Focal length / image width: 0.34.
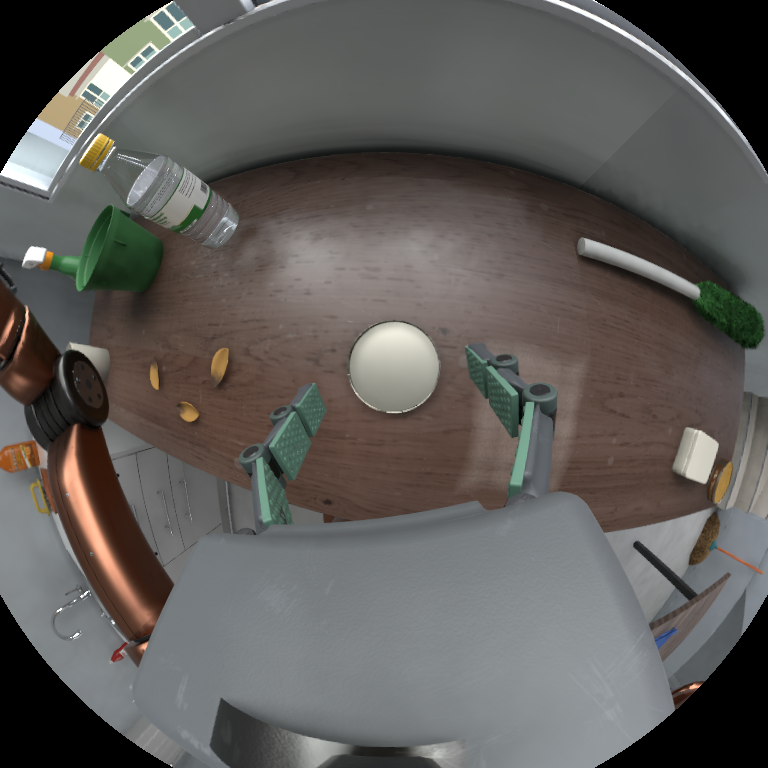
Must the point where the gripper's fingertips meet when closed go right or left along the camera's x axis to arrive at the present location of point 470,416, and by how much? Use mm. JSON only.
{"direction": "right", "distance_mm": 74}

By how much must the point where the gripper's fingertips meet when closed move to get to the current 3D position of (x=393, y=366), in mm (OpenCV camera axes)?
(3, -18, 65)

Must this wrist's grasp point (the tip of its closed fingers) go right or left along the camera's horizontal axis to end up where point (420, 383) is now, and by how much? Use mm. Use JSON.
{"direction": "right", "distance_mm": 27}

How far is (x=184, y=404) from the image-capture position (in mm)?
271

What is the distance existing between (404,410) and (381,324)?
0.080m

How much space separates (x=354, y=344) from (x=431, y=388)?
0.080 metres

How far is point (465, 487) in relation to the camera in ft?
0.769

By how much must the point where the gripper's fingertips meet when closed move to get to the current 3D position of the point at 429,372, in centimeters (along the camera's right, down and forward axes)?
(3.5, -1.3, 6.2)

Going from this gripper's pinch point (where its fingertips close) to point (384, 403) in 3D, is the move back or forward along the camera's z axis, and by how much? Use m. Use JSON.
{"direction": "forward", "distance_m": 0.068}

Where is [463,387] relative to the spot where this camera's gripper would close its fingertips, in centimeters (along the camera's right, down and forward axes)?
(6.6, 0.1, 6.0)

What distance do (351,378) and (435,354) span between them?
0.260 feet

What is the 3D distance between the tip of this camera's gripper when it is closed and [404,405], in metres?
0.069

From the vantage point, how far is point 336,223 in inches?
9.35

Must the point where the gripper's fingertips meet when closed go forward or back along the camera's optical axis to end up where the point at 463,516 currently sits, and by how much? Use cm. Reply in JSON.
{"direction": "back", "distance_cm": 12.5}

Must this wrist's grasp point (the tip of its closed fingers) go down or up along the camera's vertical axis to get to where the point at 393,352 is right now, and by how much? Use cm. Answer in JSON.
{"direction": "up", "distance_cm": 3.1}

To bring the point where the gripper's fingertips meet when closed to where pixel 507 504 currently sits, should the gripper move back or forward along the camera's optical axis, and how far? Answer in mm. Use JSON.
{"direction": "back", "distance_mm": 122}

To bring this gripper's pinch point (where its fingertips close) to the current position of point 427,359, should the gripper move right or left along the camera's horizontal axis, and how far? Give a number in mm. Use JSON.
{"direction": "right", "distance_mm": 33}

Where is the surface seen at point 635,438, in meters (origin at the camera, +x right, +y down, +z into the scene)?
(0.294, 0.064, 0.204)

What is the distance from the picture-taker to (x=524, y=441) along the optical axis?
0.251 feet

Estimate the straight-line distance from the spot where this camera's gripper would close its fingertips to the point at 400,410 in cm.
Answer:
7.1
